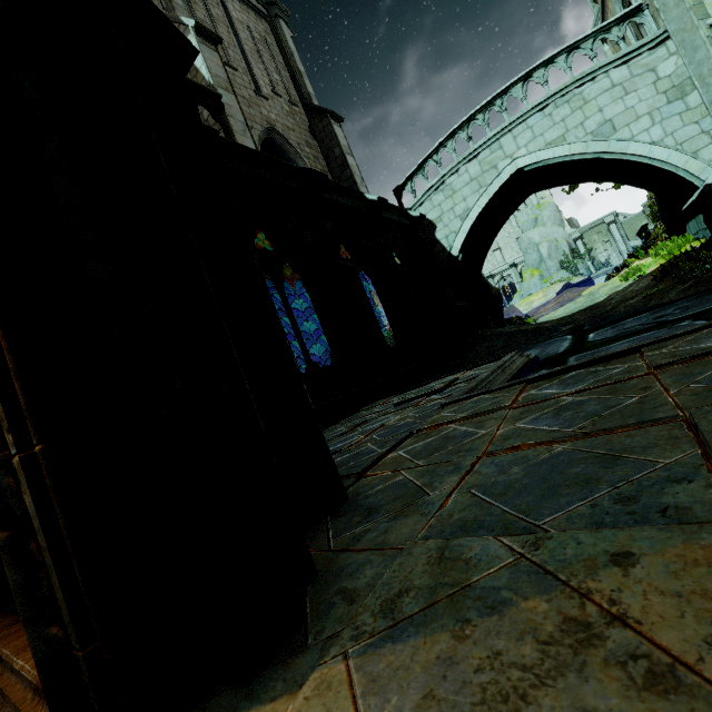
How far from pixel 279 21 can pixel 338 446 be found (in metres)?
21.8

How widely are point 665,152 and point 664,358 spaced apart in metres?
12.4

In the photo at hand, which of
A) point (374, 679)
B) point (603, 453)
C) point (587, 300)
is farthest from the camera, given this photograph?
point (587, 300)

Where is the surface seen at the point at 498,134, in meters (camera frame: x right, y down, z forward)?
(5.03, -7.81, 12.52)

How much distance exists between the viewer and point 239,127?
10836mm

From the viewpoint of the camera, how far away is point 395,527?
138 centimetres

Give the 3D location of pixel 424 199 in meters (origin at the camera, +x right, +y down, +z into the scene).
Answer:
(2.77, -6.33, 14.41)

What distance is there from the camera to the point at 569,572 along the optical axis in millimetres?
751

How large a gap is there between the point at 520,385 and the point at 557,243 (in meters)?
47.4

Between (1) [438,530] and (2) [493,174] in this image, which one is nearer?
(1) [438,530]

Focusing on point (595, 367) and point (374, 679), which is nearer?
point (374, 679)

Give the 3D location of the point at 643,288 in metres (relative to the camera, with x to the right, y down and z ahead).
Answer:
(8.37, -1.96, 10.36)

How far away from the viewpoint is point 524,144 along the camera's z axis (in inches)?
481

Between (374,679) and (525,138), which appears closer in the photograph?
(374,679)

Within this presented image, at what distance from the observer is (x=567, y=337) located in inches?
326

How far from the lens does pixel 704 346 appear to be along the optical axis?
2.00 metres

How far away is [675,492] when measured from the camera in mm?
919

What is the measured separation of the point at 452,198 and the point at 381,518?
1454 centimetres

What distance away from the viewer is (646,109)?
34.1 feet

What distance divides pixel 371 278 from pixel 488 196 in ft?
19.2

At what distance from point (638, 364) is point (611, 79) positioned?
43.5 feet

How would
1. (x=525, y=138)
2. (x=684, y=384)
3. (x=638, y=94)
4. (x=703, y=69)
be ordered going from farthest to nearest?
(x=525, y=138) → (x=638, y=94) → (x=703, y=69) → (x=684, y=384)

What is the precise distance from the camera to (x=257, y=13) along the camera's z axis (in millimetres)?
16641
